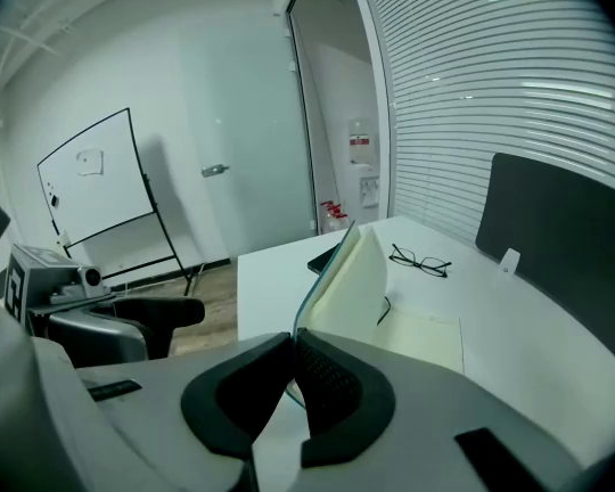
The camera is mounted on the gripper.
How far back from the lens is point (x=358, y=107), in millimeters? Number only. 1500
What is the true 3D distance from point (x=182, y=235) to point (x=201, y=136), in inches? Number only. 38.4
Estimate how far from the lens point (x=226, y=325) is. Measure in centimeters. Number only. 112.3
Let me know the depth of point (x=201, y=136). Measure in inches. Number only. 40.2
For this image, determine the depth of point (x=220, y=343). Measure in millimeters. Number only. 991
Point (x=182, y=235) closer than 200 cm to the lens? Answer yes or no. Yes.
